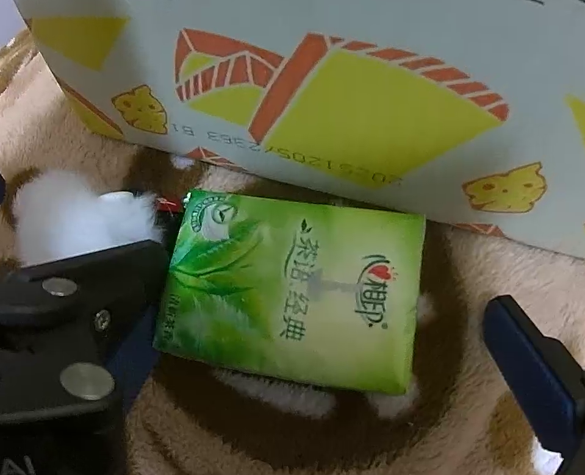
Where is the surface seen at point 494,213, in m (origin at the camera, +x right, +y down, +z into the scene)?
(0.064, -0.006, 0.108)

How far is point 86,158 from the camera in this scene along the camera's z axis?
154 mm

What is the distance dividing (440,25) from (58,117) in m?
0.193

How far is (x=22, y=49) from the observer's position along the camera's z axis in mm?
232

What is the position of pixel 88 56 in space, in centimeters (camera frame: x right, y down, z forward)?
(-7.2, -5.9, 10.5)

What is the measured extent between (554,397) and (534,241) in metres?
0.068

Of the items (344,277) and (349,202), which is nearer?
(344,277)

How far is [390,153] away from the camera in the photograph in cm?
10.1

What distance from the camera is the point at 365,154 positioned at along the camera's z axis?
10.5cm

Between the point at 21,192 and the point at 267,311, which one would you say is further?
the point at 21,192

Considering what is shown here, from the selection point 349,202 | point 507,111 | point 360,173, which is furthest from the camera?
point 349,202

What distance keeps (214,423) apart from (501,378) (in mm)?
98

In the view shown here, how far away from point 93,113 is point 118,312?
0.103 meters

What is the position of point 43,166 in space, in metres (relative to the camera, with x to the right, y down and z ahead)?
(-0.127, -0.031, 0.157)

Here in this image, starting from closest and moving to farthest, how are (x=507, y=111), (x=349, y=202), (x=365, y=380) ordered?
(x=507, y=111) < (x=365, y=380) < (x=349, y=202)

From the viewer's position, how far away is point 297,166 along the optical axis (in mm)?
123

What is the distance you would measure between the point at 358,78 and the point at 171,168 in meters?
0.097

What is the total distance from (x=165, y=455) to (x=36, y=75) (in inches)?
9.59

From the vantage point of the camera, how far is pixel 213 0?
7.1 cm

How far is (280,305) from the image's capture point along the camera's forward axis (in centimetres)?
10.0

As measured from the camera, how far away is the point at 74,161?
6.08 inches

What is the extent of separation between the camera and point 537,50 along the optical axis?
0.055m
